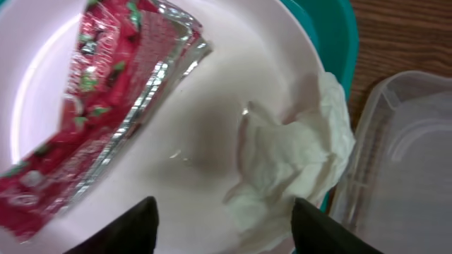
> If the wrapper @ (92, 106) moves right, does it get farther from the gripper?
A) Yes
B) No
B
> Which direction, right or left, gets the wrapper @ (92, 106) over to the plate @ (198, 134)?
A) left
B) right
B
> would the gripper's fingertips end up short of the plate @ (198, 134) after going 67mm forward?
A) No
B) Yes
A
